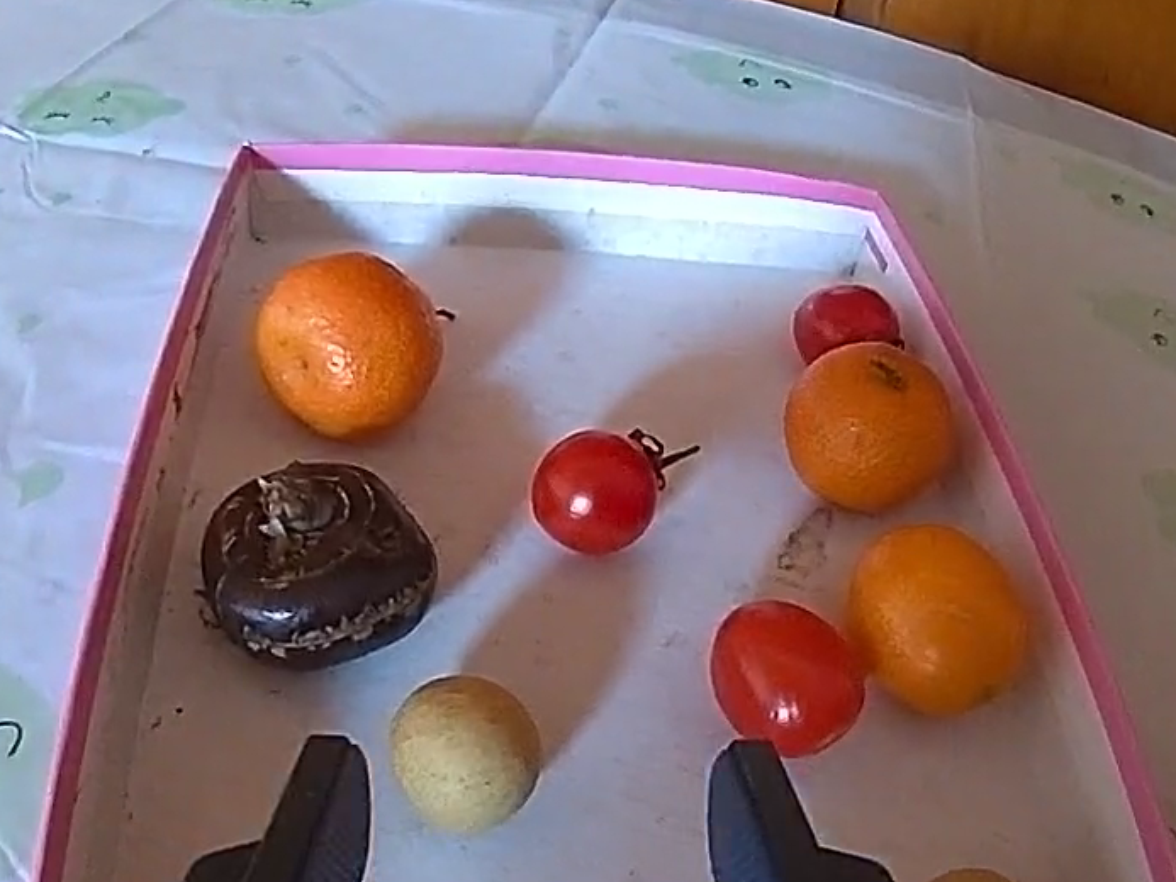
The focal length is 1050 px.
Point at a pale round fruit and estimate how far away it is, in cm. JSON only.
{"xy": [460, 733], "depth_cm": 16.6}
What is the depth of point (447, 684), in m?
0.174
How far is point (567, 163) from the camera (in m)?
0.285
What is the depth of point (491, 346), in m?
0.265
